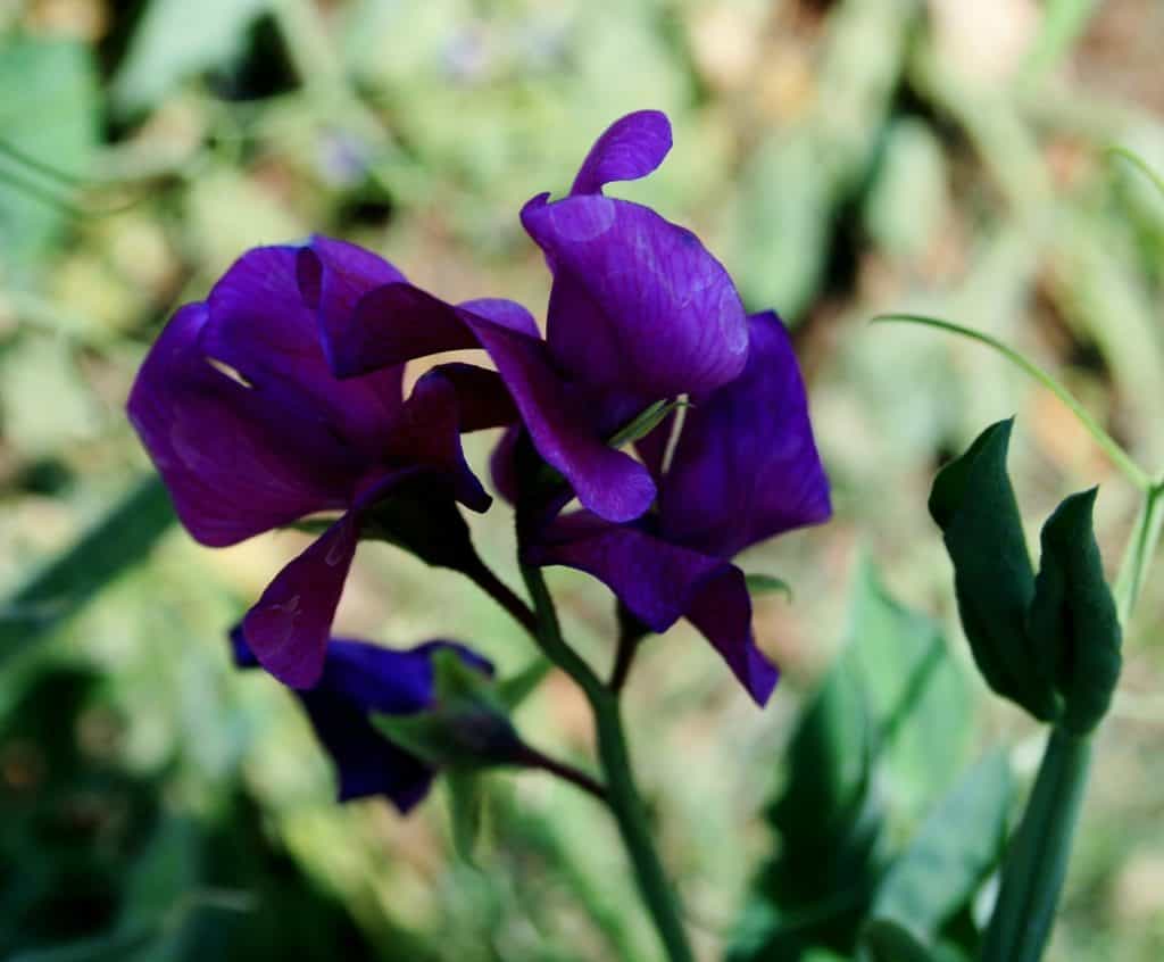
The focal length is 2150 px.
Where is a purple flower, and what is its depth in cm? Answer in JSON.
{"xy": [306, 437], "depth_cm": 22.2}
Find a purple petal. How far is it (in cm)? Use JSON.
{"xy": [521, 375], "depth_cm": 21.0}
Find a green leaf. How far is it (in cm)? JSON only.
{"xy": [821, 829], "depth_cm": 31.1}
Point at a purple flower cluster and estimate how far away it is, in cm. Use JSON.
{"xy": [560, 403], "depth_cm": 21.7}
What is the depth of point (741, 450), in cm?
23.8
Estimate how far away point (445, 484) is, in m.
0.220
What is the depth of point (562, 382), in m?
0.220
